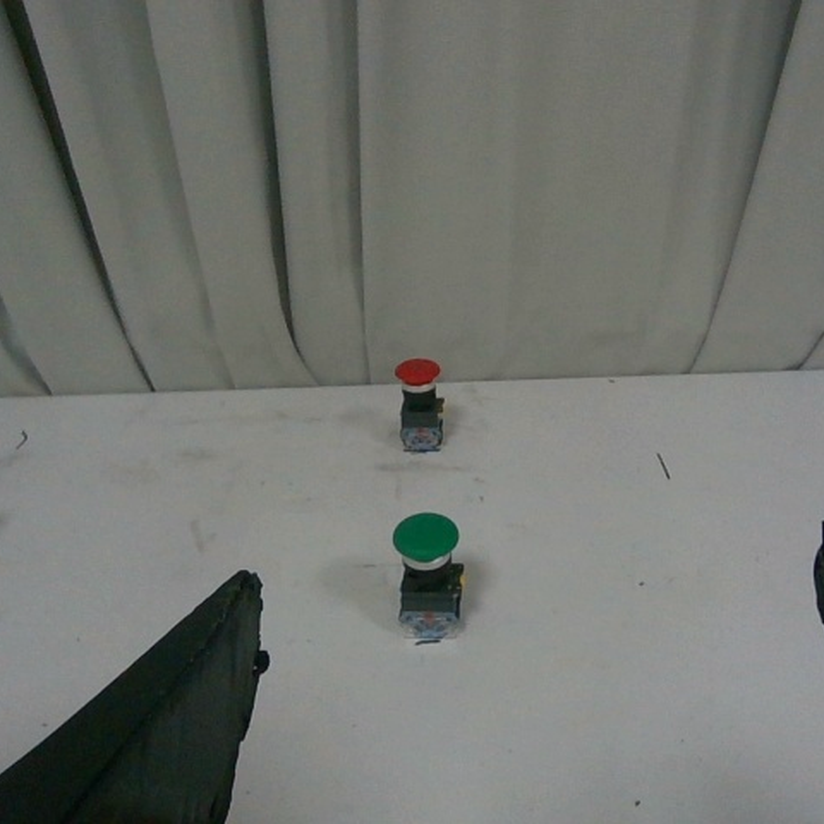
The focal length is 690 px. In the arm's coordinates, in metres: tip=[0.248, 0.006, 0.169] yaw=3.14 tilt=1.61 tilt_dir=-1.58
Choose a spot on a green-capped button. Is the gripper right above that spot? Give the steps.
Green-capped button: pixel (426, 575)
Spot straight below the gripper: below the image
Gap right in the image ~ -0.033 m
Gap up in the image ~ 0.229 m
Image right, in the arm's axes = (cos(yaw), sin(yaw)) = (cos(3.14), sin(3.14)) = (-1.000, 0.002)
Image up, in the arm's axes = (-sin(yaw), cos(yaw)) = (-0.002, -1.000)
Move = gap right * image right + gap up * image up = -0.033 * (-1.000, 0.002) + 0.229 * (-0.002, -1.000) = (0.033, -0.229) m
Target = tip + move = (0.248, 0.006) + (0.033, -0.229) = (0.281, -0.223) m
Distance to move = sqrt(0.033**2 + (-0.229)**2) = 0.231 m
Lined up (within 0.02 m)? 0.231 >= 0.02, so no
